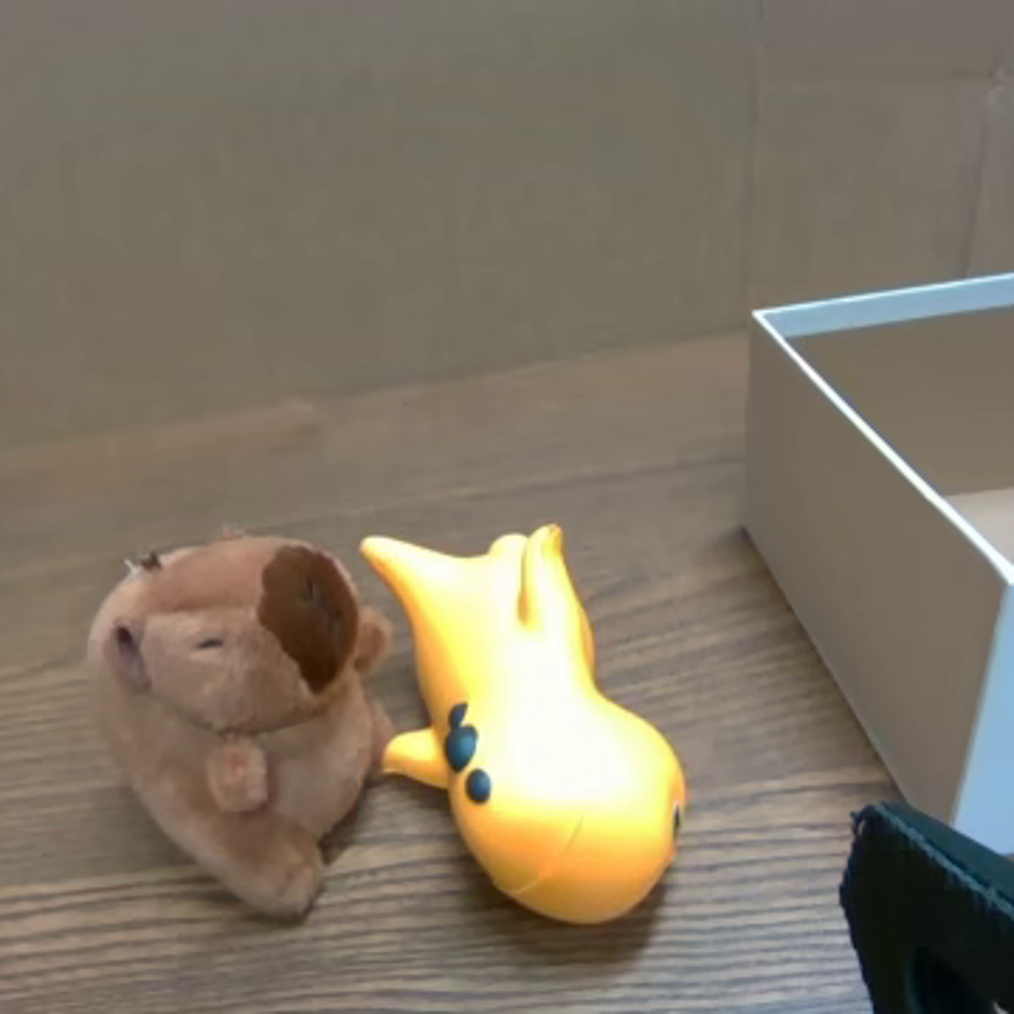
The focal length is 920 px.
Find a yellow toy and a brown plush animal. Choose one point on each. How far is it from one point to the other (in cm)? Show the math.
Yellow toy: at (550, 761), depth ≈ 23.8 cm
Brown plush animal: at (238, 637), depth ≈ 24.6 cm
Offset in the image plane ≈ 8.8 cm
Depth offset = 24.6 − 23.8 = 0.8 cm
Total distance = √(offset in the image plane² + depth offset²) = √(8.8² + 0.8²) = 8.8 cm
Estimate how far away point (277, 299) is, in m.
0.58
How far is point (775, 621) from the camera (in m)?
0.36
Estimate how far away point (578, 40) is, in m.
0.51
